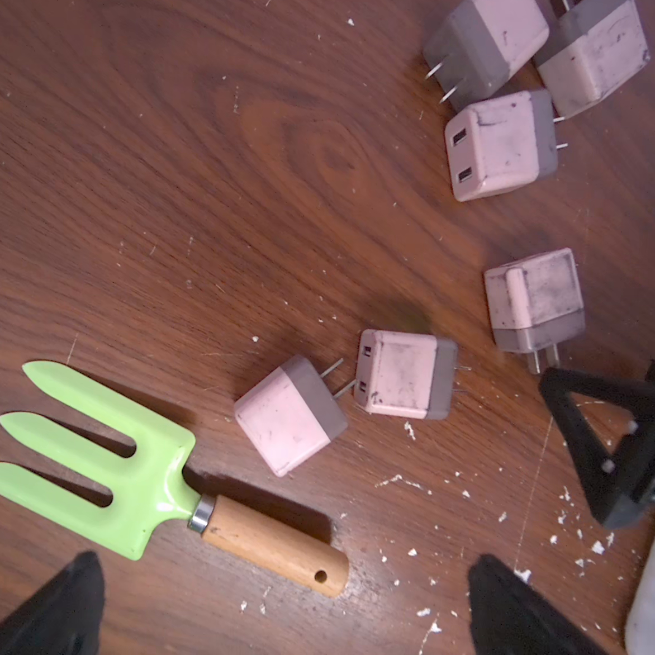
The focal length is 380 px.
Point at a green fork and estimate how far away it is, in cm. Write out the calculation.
Location: (156, 497)
Edge pixels: (3, 415), (343, 588)
Apparent span = sqrt((343 - 3)^2 + (588 - 415)^2) = 381 px
Actual span ≈ 19.1 cm
Depth = focal length * actual span / apparent span = 380 * 19.1 / 381 = 19.0 cm
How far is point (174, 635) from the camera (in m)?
0.210
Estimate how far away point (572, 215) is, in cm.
23.4
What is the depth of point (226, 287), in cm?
20.0
